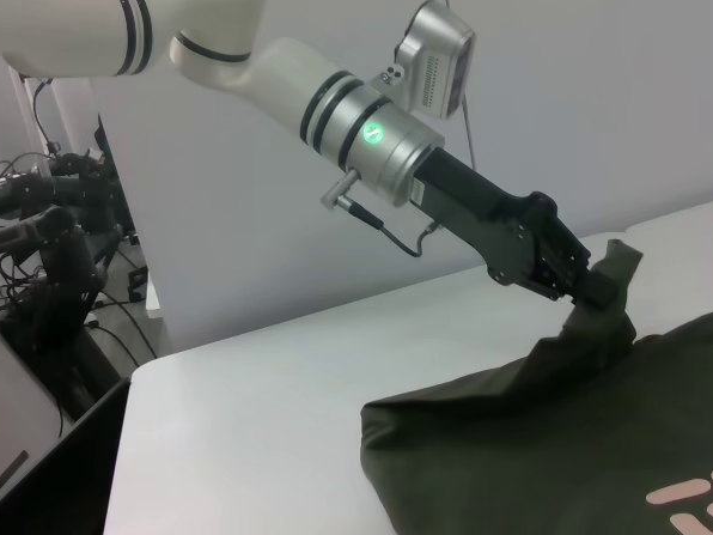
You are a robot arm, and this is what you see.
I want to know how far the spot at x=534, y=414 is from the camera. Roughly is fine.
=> approx. 20 in
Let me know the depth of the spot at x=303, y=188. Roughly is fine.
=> approx. 33 in
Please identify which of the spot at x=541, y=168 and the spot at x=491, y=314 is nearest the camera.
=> the spot at x=491, y=314
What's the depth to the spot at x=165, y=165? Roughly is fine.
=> approx. 31 in
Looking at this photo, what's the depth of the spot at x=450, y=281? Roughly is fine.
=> approx. 33 in
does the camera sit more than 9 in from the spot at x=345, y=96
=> yes
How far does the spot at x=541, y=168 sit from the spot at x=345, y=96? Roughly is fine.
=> approx. 17 in
